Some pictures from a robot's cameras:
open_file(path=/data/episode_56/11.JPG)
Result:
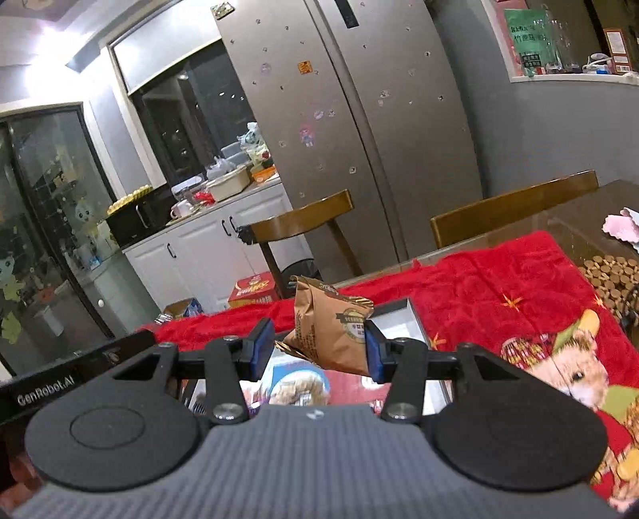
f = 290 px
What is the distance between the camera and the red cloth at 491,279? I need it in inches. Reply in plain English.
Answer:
From the lens, the red cloth at 491,279 is about 14.6in away.
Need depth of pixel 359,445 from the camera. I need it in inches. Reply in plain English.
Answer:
The distance between the lens and pixel 359,445 is 1.8in.
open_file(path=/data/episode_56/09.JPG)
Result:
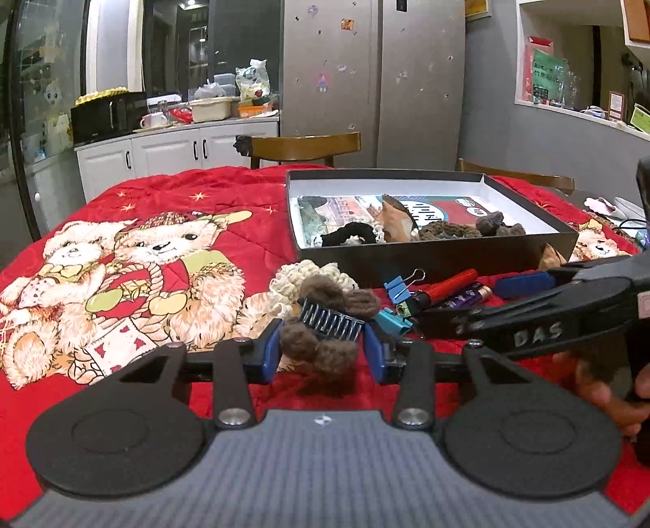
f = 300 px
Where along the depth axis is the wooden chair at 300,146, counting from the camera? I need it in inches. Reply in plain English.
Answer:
The wooden chair at 300,146 sits 42.3in from the camera.
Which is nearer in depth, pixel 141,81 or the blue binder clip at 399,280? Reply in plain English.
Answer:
Weighing pixel 141,81 against the blue binder clip at 399,280 for camera distance, the nearer is the blue binder clip at 399,280.
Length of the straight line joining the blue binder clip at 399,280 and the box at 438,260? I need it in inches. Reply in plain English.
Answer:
Measured in 3D, the distance from the blue binder clip at 399,280 to the box at 438,260 is 1.5in.
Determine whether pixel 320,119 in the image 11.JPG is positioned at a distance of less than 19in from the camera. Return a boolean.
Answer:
False
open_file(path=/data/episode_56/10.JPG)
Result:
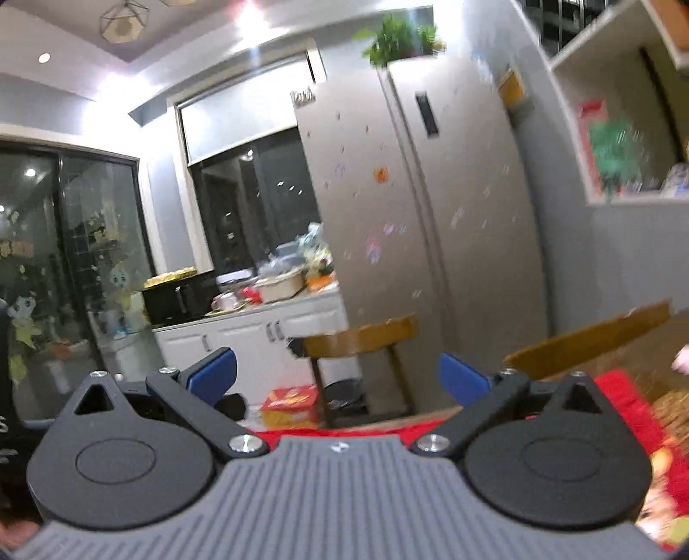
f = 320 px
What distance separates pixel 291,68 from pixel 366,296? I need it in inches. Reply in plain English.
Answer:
The distance from pixel 291,68 to pixel 366,296 is 70.8in.
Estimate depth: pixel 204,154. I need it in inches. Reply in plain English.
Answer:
The z-distance from the camera to pixel 204,154 is 85.5in.
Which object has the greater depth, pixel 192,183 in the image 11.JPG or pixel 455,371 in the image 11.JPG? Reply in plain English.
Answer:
Of pixel 192,183 in the image 11.JPG and pixel 455,371 in the image 11.JPG, the more distant from the viewpoint is pixel 192,183 in the image 11.JPG.
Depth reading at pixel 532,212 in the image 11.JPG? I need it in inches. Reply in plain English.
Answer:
The distance from the camera to pixel 532,212 in the image 11.JPG comes out to 23.0in.
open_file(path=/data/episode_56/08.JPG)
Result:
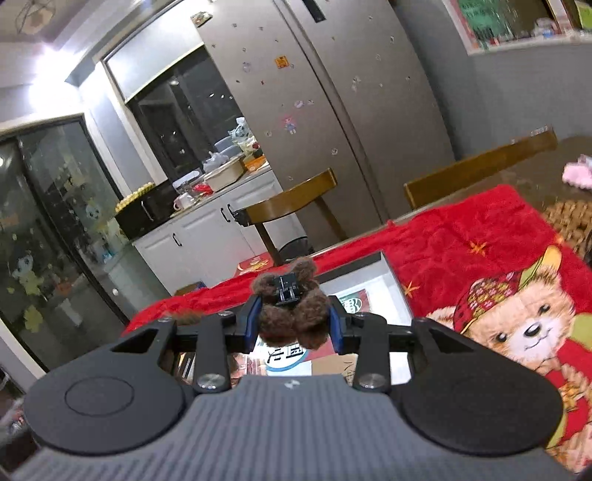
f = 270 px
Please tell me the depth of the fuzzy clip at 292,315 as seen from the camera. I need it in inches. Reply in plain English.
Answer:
The fuzzy clip at 292,315 lies at roughly 5.1in from the camera.
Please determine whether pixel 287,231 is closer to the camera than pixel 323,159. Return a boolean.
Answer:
False
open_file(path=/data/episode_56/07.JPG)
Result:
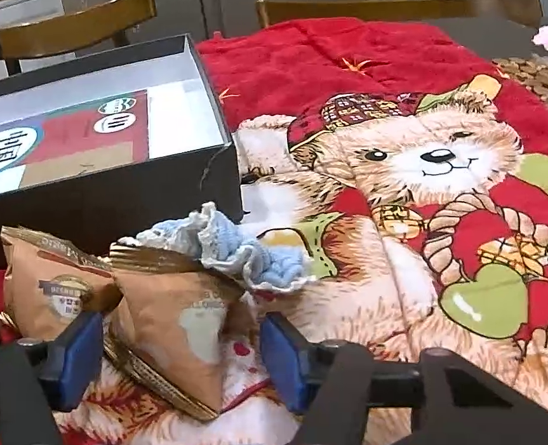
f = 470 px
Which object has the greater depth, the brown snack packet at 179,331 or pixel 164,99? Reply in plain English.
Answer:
Comparing the brown snack packet at 179,331 with pixel 164,99, the object at greater depth is pixel 164,99.
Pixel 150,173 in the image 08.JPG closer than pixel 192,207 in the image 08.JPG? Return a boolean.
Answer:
False
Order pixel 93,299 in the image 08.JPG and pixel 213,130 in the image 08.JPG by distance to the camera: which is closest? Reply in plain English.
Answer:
Comparing how far pixel 93,299 in the image 08.JPG and pixel 213,130 in the image 08.JPG are from the camera, the nearer is pixel 93,299 in the image 08.JPG.
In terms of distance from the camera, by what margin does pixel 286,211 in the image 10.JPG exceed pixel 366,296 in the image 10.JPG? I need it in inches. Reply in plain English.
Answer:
Pixel 286,211 in the image 10.JPG is more remote from the camera than pixel 366,296 in the image 10.JPG by 33.1in.
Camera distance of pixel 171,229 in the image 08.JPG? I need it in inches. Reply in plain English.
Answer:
Pixel 171,229 in the image 08.JPG has a depth from the camera of 75.9in.
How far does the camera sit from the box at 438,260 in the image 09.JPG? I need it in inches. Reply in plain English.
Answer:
In camera coordinates, the box at 438,260 in the image 09.JPG has a depth of 9.5in.
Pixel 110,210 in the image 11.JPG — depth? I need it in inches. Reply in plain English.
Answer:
Pixel 110,210 in the image 11.JPG sits 71.2in from the camera.
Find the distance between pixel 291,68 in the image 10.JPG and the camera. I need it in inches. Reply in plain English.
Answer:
The picture puts pixel 291,68 in the image 10.JPG at a depth of 78.9in.
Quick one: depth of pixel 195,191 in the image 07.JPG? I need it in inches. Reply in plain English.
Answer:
The camera is separated from pixel 195,191 in the image 07.JPG by 8.1in.
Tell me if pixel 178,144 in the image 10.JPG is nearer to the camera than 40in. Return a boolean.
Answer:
False
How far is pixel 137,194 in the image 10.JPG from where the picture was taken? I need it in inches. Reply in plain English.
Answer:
Seen from the camera, pixel 137,194 in the image 10.JPG lies at a depth of 84.8in.
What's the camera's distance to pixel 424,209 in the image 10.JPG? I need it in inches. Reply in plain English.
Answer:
Measured from the camera, pixel 424,209 in the image 10.JPG is 50.6in away.
